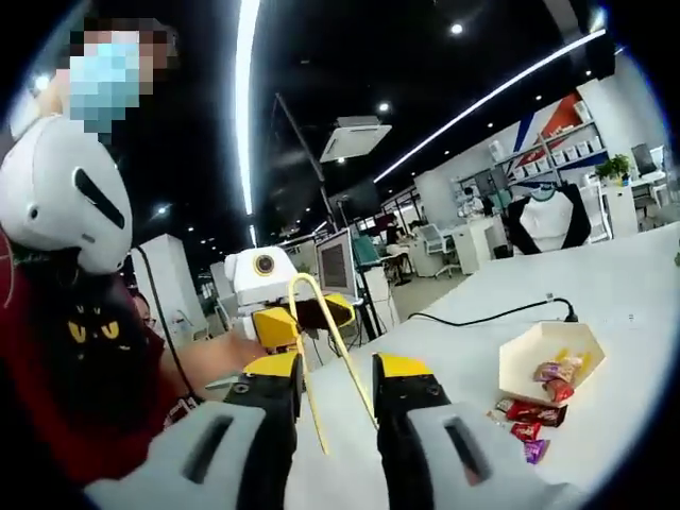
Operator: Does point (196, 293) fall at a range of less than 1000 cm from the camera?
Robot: Yes.
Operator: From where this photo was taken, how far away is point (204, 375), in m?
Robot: 0.244 m from the camera.
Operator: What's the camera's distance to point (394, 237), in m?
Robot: Roughly 4.764 m from the viewpoint.
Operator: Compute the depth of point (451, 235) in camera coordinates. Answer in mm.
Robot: The camera is 3267 mm from point (451, 235).
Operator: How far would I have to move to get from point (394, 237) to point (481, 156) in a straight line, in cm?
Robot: About 293.5 cm, straight-line.
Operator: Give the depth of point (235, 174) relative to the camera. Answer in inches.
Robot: It's about 129.6 in away.
